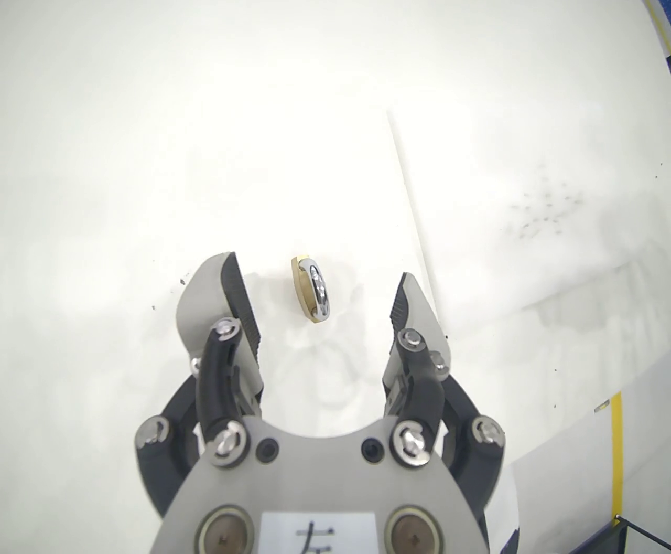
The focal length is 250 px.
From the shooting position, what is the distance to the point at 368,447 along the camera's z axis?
0.061 metres

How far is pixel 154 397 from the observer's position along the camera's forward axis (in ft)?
0.551

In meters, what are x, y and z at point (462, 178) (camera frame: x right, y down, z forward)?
(0.122, -0.088, 0.219)

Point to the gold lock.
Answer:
[307, 294]

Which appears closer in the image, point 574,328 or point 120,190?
point 120,190

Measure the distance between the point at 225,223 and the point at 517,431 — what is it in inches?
13.27

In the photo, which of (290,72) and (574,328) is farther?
(574,328)

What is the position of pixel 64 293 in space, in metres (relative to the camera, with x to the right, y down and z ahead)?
(-0.171, 0.010, 0.154)

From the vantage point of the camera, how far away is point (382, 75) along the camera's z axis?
0.662ft

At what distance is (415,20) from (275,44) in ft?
0.438

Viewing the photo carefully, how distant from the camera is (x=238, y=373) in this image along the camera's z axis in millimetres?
79

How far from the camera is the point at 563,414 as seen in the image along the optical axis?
258 millimetres

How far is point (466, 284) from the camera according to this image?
0.221 metres

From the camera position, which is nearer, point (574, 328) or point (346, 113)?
point (346, 113)

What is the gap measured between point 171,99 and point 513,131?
299mm

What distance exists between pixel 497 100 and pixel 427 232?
0.155 m

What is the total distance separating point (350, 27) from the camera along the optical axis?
19.6 centimetres

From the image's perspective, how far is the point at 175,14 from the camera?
166 millimetres
